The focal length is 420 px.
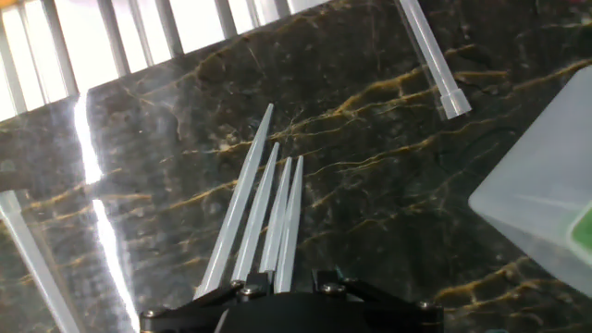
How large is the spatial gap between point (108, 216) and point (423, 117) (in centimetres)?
22.8

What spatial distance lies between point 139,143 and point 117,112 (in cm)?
2.7

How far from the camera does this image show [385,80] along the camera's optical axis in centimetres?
28.4

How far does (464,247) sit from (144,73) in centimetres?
25.0

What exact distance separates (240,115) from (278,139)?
3.2cm

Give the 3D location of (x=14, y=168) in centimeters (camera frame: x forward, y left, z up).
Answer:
(29.9, 20.3, -0.4)

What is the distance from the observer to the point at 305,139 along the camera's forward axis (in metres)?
0.287

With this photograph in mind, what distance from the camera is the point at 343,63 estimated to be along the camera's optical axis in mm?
285

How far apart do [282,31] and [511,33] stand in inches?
6.00

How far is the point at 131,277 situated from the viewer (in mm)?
295

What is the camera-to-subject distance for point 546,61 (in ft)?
0.912

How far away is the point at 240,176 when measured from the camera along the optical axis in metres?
0.288

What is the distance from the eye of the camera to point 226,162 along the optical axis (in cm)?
29.0

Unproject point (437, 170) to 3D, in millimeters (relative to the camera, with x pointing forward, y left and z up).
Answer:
(282, -93, -6)

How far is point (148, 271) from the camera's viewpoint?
0.964 feet

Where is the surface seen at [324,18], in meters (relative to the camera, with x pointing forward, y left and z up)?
(0.286, -0.017, 0.098)

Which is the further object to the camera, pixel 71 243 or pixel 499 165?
pixel 71 243

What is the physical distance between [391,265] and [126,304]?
7.37 inches

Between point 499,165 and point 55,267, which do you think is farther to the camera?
point 55,267

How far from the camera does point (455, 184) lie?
282 millimetres

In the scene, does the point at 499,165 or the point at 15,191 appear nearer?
the point at 499,165
